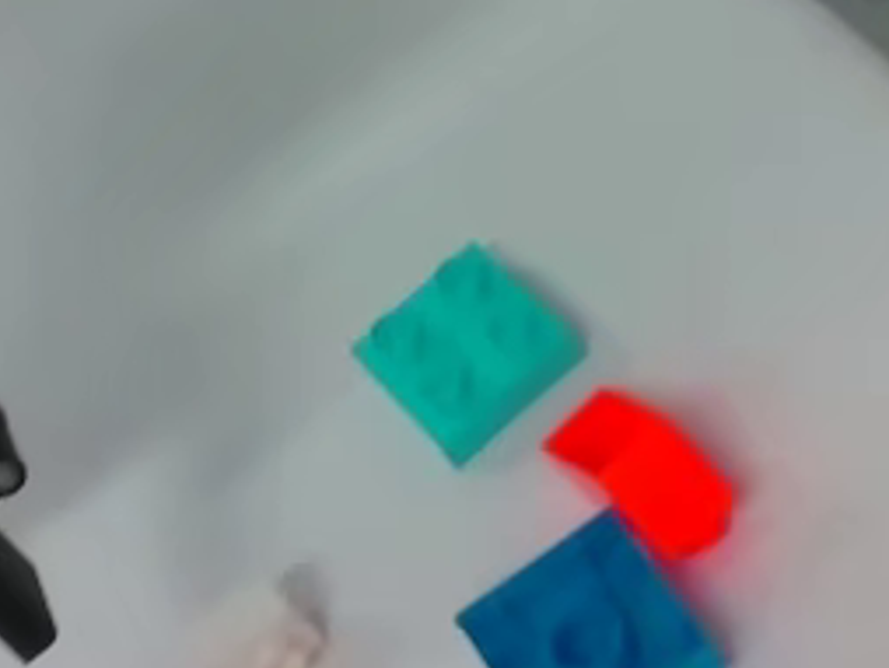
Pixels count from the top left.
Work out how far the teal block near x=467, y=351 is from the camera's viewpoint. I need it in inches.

15.1 in.

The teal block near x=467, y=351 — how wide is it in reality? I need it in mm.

34 mm.

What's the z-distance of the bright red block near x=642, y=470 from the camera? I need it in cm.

34.4 cm.

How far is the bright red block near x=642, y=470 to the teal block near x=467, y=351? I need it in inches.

1.9 in.

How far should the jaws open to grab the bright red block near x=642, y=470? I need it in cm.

1.7 cm.

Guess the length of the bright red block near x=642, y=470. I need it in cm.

3.4 cm.

